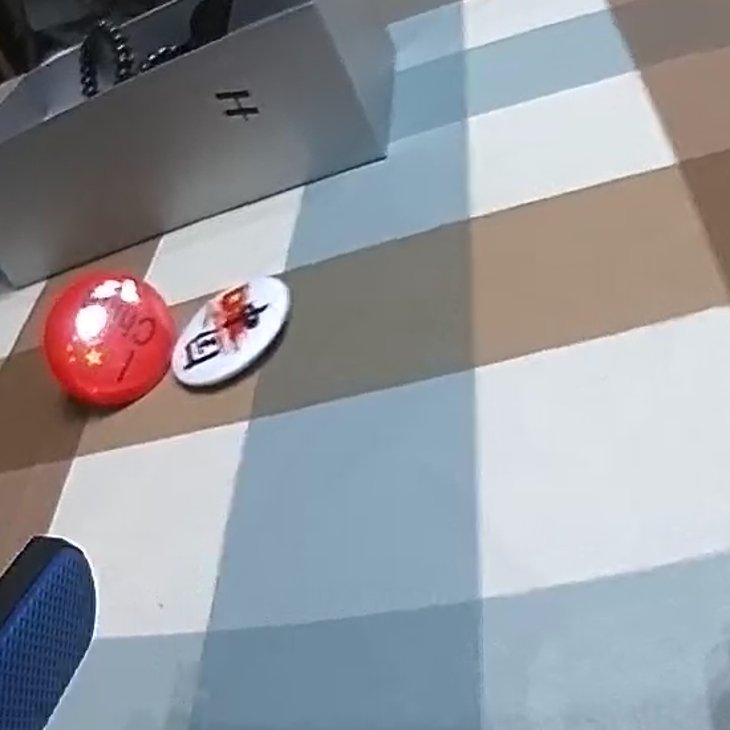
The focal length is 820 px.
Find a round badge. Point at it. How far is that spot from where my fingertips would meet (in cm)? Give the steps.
Where the fingertips would meet: pixel (447, 534), depth ~ 12.9 cm
Round badge: pixel (230, 336), depth ~ 23.4 cm
Ahead = object depth - fingertip depth = 23.4 - 12.9 = 10.5 cm
Right of the fingertips ~ -6.2 cm
Down from the fingertips ~ -2.9 cm
Total distance = sqrt(ahead**2 + right**2 + down**2) = sqrt(10.5**2 + (-6.2)**2 + (-2.9)**2) = 12.5 cm
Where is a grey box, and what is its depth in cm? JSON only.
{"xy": [60, 181], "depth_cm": 29.3}
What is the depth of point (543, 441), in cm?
17.6
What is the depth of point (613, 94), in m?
0.271
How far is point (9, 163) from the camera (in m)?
0.287
